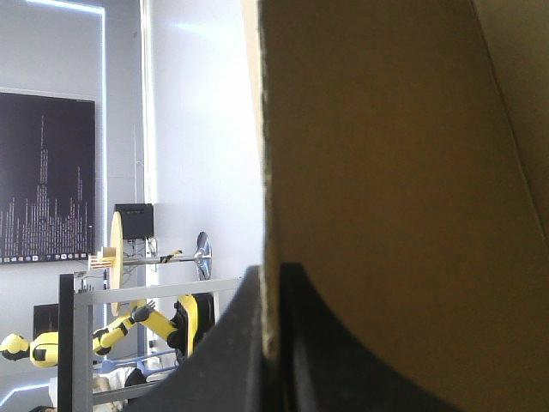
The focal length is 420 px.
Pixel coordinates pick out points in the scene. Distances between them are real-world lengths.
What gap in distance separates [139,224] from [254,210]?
266.1 cm

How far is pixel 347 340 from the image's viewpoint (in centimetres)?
7.9

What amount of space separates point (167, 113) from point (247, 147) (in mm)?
1981

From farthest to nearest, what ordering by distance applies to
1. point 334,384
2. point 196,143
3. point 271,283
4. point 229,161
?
point 196,143
point 229,161
point 271,283
point 334,384

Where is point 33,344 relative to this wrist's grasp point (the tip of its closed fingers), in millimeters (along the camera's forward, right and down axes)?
(2639, -1533, 998)

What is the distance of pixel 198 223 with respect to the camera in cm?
339.2

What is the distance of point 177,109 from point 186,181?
73.3 cm

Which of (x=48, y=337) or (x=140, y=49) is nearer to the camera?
(x=48, y=337)

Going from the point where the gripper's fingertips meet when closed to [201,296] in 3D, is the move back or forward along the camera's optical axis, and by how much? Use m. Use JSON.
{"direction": "forward", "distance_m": 2.829}

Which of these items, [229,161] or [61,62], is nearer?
[229,161]

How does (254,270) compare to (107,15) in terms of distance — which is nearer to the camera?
(254,270)

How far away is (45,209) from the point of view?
4258 millimetres

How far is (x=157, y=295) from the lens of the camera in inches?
62.37

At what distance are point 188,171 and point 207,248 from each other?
79.4 cm

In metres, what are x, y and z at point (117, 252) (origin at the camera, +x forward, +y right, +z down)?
(2.867, -1.029, 0.457)

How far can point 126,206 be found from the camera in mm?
4686

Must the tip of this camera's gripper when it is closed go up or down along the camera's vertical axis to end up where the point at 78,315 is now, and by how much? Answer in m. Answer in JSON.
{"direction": "down", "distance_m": 0.404}

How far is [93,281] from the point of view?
4.28 meters

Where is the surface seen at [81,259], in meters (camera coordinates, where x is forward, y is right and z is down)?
(4.346, -1.931, 0.761)

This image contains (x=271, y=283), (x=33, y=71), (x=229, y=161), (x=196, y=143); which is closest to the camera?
(x=271, y=283)

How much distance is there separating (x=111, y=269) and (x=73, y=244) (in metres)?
1.53

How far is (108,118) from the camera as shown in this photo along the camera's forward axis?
15.548ft

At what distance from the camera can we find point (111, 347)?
109.16 inches

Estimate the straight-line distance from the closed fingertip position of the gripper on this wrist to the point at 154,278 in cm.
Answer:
494.1

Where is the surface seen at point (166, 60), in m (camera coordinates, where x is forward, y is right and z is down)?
(4.263, -1.043, -1.245)

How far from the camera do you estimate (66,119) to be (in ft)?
14.75

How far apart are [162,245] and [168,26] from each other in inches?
87.04
